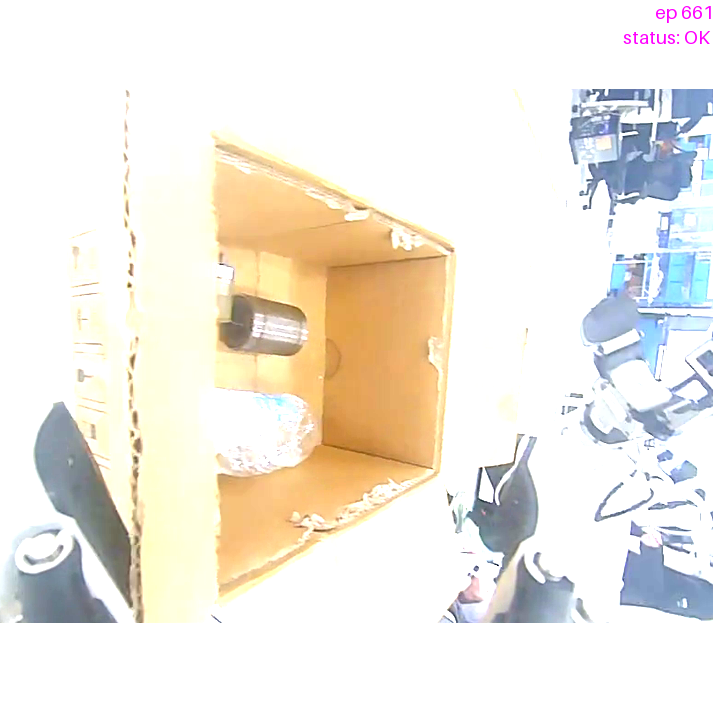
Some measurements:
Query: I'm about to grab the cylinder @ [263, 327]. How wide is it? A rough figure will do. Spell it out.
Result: Two inches.
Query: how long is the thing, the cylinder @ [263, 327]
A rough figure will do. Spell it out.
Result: Three inches.
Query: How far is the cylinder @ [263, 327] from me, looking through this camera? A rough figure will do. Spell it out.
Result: Sixteen inches.
